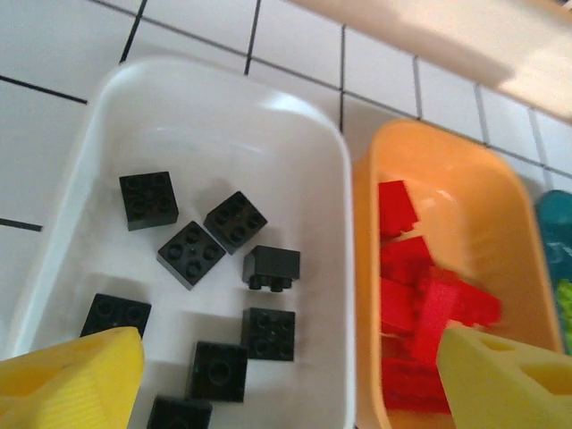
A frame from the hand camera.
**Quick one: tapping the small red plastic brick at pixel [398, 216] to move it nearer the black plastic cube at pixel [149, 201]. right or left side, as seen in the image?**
right

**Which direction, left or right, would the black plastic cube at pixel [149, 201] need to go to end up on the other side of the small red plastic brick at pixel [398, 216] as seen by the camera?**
right

